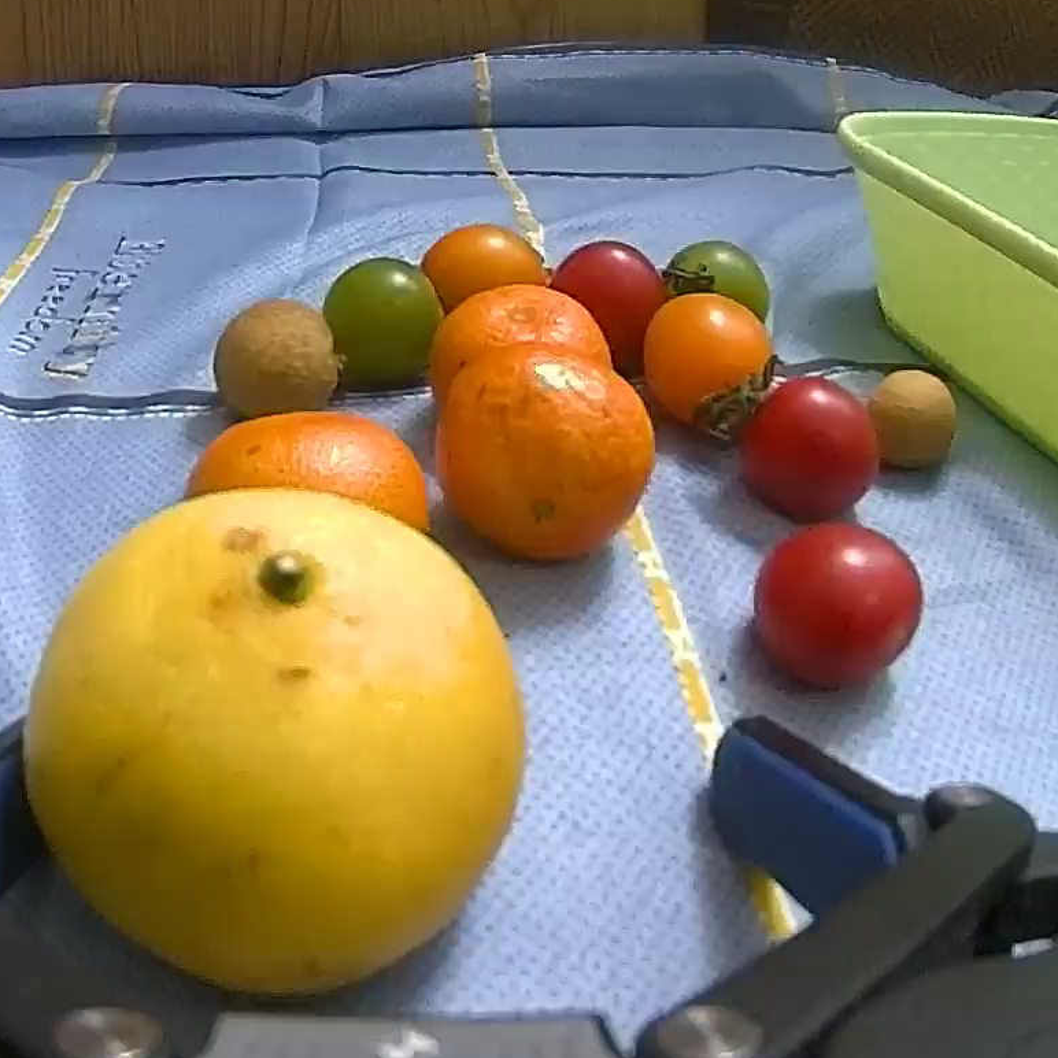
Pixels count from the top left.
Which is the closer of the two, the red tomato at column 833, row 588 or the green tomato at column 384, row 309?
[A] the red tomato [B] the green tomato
A
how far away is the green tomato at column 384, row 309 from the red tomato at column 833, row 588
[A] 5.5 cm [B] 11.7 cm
B
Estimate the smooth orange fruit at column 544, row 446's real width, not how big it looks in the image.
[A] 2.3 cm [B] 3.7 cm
B
